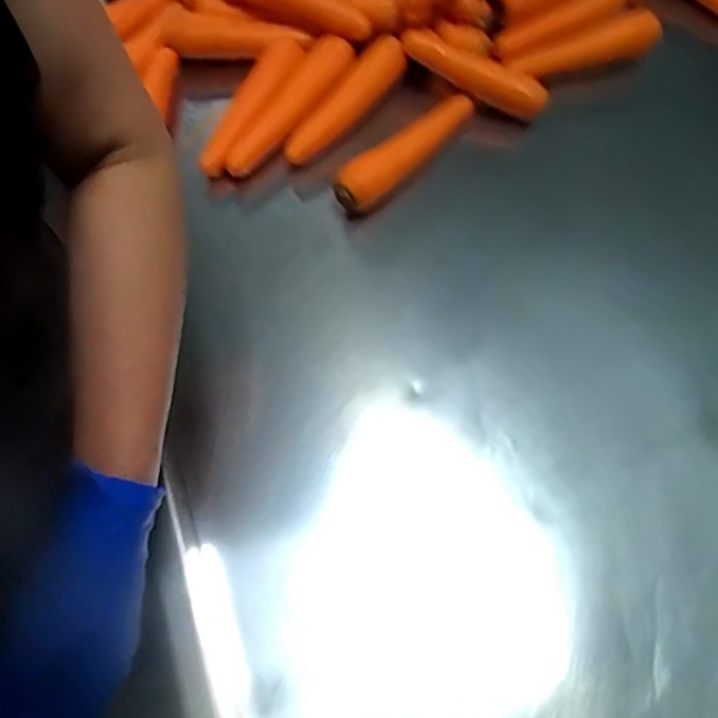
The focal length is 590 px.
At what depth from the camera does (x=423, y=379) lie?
509 mm

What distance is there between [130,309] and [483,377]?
0.29 m

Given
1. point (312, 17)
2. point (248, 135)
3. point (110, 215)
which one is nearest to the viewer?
point (110, 215)

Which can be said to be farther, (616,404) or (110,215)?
(616,404)

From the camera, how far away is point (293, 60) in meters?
0.69

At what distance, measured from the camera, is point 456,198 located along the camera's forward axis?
785 millimetres

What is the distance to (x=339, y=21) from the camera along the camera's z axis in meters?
0.69

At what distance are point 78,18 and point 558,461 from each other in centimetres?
43.0

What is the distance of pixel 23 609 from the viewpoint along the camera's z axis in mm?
367

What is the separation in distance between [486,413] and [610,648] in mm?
192

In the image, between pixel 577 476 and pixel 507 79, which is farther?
pixel 507 79

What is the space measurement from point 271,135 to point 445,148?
0.22 meters

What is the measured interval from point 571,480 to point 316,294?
0.915 ft

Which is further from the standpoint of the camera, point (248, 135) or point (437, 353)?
point (248, 135)

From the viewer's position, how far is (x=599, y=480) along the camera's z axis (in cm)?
46.8

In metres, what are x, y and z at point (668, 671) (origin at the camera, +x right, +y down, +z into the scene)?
(0.223, 0.226, 0.426)

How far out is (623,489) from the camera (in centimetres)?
46.7

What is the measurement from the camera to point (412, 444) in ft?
1.67

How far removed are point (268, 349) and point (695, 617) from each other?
0.41 m

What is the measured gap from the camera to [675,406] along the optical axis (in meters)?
0.51

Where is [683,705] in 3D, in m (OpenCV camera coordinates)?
(0.229, 0.245, 0.418)

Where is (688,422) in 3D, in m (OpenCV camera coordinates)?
(0.273, 0.052, 0.490)

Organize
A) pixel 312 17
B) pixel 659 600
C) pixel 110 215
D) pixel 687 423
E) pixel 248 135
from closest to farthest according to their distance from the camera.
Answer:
pixel 110 215 < pixel 659 600 < pixel 687 423 < pixel 248 135 < pixel 312 17
